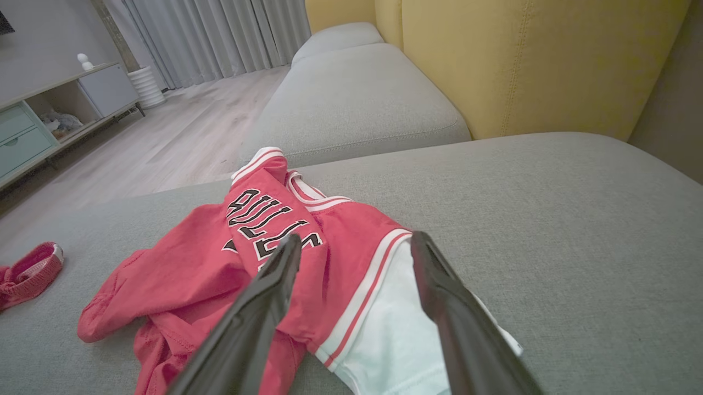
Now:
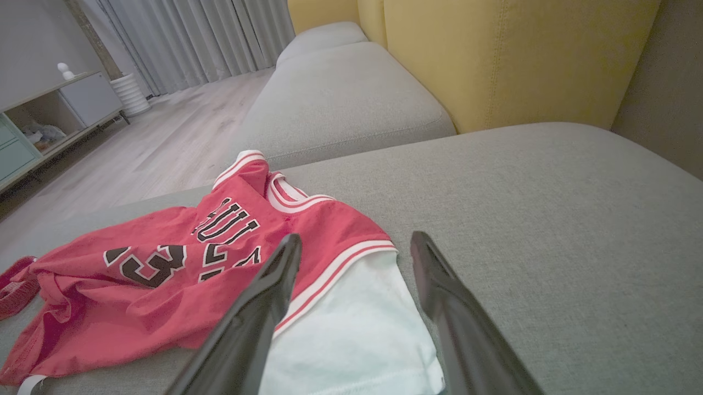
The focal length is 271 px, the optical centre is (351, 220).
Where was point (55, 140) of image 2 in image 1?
[72, 128]
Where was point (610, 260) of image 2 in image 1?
[626, 273]
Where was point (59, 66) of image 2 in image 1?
[79, 56]
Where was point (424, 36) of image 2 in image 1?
[442, 40]
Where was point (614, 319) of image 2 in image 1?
[628, 332]
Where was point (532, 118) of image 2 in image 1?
[549, 127]
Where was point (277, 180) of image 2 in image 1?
[293, 178]
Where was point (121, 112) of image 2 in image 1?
[136, 104]
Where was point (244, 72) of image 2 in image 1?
[259, 69]
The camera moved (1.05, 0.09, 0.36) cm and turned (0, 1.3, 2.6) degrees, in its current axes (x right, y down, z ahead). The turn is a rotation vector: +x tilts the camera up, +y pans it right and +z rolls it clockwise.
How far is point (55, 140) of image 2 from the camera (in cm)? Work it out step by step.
In image 1: (72, 128)
Lens distortion: too large to triangulate
Depth ≈ 197.0 cm
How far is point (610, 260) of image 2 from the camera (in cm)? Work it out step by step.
In image 1: (626, 273)
Lens distortion: too large to triangulate
Depth ≈ 22.1 cm
